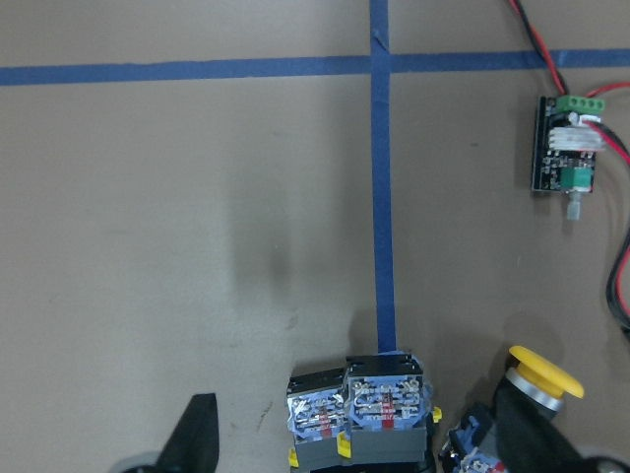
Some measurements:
**Question:** remaining fingertip advance to the yellow-capped button at (552, 379)?
**Answer:** Approximately 6.0 centimeters

**Question:** Which way is the yellow-capped button at (552, 379), left or right of the gripper jaws?
**Answer:** Right

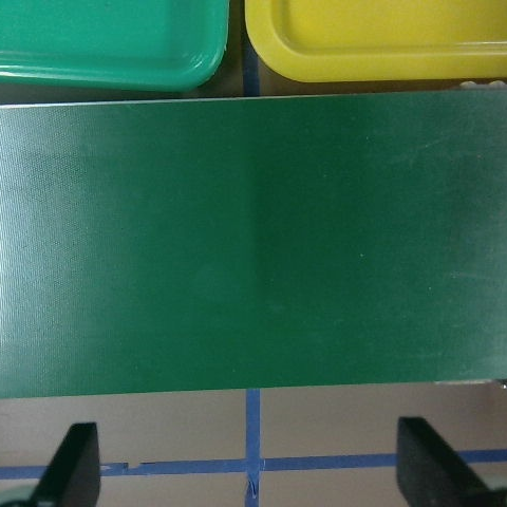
**Question:** remaining fingertip advance to the yellow tray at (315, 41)?
**Answer:** Approximately 15.5 centimeters

**Question:** Which way is the yellow tray, left or right of the gripper jaws?
**Answer:** Right

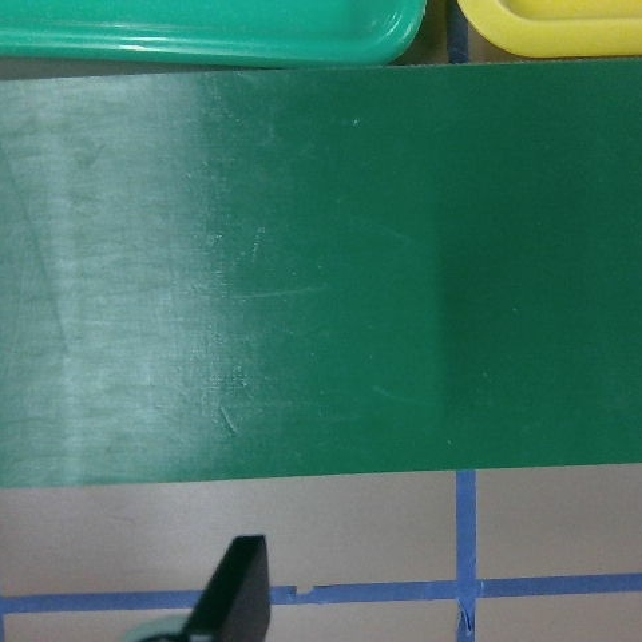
**Question:** remaining fingertip advance to the yellow tray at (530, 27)?
**Answer:** Approximately 11.5 centimeters

**Question:** Which way is the yellow tray, left or right of the gripper jaws?
**Answer:** Right

